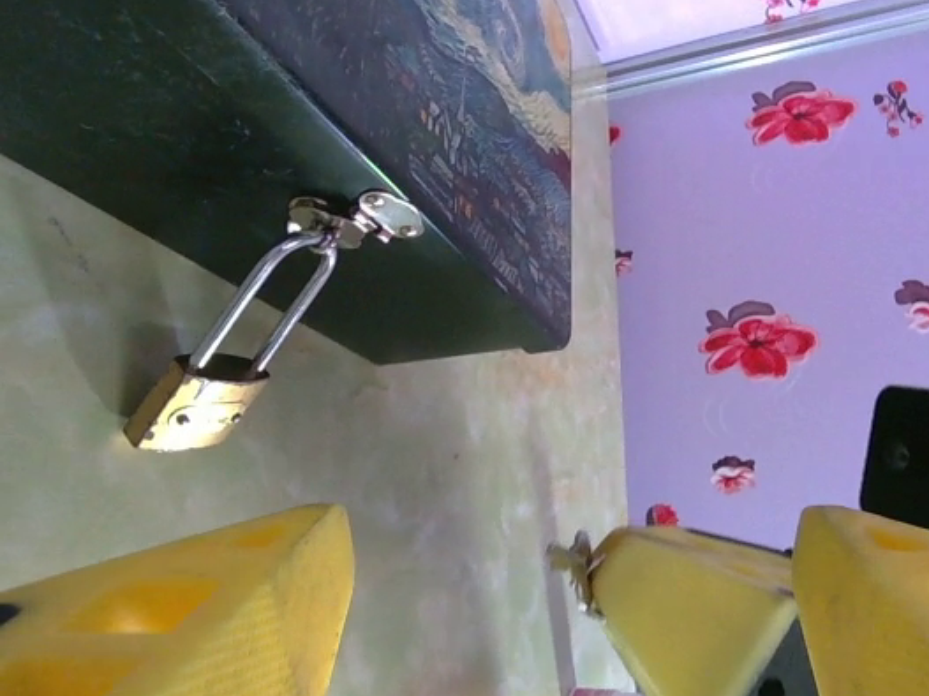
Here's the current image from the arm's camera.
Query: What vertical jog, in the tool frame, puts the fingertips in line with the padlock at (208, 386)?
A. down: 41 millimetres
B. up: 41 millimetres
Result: A
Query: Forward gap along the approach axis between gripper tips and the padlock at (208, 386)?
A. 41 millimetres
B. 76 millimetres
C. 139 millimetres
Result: B
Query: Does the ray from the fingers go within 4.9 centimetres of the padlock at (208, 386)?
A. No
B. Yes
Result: A
